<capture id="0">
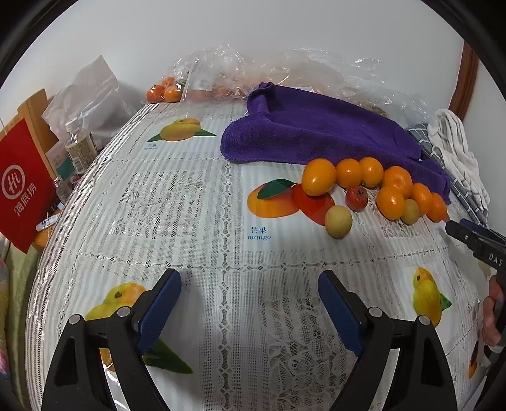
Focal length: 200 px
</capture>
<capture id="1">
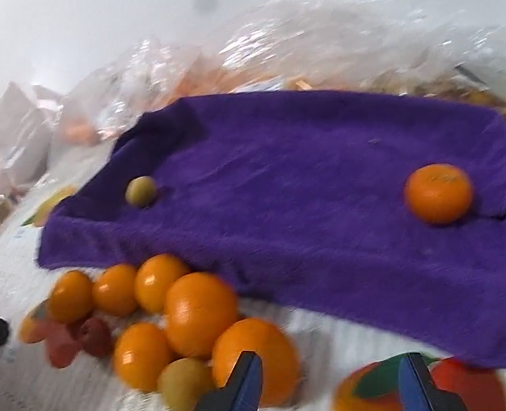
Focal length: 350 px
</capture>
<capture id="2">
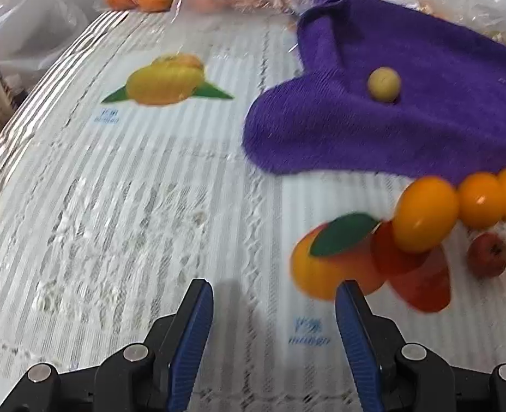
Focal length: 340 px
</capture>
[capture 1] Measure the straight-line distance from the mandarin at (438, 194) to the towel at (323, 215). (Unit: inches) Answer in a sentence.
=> The 3D distance between the mandarin at (438, 194) and the towel at (323, 215) comes to 3.0in.
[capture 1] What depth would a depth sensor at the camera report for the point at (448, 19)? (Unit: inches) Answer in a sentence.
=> The point at (448, 19) appears at a camera distance of 10.6in.
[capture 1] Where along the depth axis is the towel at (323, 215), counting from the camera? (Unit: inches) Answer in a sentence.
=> The picture puts the towel at (323, 215) at a depth of 8.9in.
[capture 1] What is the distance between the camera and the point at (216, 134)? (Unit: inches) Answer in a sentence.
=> Looking through the camera, the point at (216, 134) is about 14.3in away.
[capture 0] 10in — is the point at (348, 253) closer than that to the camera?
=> Yes
